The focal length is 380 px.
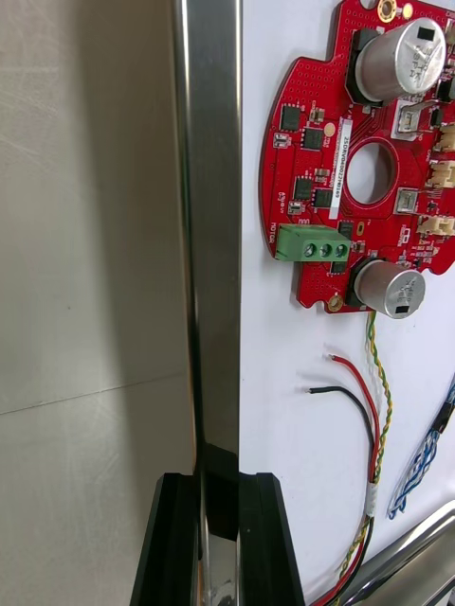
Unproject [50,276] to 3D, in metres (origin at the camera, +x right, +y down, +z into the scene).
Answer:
(-0.048, -0.008, 0.106)

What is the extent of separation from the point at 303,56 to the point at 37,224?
0.10 metres

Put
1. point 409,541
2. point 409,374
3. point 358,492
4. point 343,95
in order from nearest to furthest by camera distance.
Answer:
1. point 343,95
2. point 409,374
3. point 358,492
4. point 409,541

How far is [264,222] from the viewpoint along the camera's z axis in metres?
0.13

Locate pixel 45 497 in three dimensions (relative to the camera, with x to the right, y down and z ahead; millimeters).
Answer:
(-61, 68, 130)

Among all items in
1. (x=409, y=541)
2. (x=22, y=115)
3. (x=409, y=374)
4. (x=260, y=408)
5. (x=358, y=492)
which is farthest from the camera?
(x=409, y=541)

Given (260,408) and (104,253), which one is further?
(260,408)

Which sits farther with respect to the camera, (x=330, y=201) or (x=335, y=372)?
(x=335, y=372)

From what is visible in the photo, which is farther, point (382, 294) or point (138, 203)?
point (382, 294)

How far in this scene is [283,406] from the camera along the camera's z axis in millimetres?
167

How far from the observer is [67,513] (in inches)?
5.35

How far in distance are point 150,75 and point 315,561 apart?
0.27 meters

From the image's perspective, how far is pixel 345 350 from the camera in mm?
173

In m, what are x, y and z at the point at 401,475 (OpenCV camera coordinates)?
(0.118, 0.112, 0.240)

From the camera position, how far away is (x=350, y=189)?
141 millimetres

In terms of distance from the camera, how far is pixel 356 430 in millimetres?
199

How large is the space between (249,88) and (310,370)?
0.11m

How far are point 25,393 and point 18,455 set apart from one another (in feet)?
0.07

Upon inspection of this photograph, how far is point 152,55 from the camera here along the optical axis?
0.10 m

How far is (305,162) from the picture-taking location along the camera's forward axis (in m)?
0.13

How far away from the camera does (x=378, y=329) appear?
0.583 ft

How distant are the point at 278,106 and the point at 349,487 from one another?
0.670 feet

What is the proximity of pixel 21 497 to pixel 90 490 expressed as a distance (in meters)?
0.02
